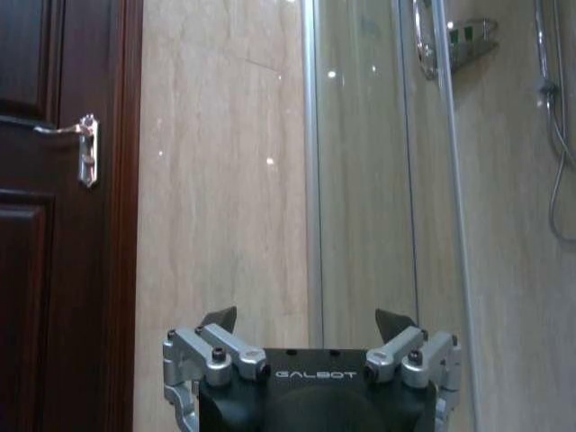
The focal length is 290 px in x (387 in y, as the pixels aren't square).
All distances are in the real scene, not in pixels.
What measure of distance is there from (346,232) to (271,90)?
0.431 metres

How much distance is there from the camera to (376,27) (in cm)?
77.2

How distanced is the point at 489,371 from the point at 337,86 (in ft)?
3.608

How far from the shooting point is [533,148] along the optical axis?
3.780 feet

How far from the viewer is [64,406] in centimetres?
73.0

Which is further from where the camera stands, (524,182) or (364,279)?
(524,182)

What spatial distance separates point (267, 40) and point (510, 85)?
1.044 meters

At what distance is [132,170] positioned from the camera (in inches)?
28.92

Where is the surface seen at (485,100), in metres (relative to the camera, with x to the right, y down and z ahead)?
(0.888, -0.407, 1.318)

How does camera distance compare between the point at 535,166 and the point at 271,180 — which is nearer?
the point at 271,180

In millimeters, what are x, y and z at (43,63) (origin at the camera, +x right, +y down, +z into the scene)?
(-640, -306, 766)

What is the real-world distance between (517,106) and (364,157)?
2.909 feet

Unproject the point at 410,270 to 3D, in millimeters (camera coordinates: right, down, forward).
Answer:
(267, 83, 645)

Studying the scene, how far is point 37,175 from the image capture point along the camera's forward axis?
74.1 centimetres

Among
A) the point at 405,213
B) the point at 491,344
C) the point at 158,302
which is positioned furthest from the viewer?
the point at 491,344

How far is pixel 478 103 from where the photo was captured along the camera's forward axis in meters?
1.345

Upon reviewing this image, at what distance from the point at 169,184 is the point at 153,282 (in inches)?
7.78

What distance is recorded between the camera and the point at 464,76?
4.610 feet

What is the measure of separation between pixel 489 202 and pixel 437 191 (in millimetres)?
870

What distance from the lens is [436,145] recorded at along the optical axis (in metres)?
0.627

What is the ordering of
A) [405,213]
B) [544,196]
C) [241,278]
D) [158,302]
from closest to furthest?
[405,213]
[158,302]
[241,278]
[544,196]

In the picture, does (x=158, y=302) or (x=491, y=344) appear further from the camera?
(x=491, y=344)

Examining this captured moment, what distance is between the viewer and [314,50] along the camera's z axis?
1027 millimetres
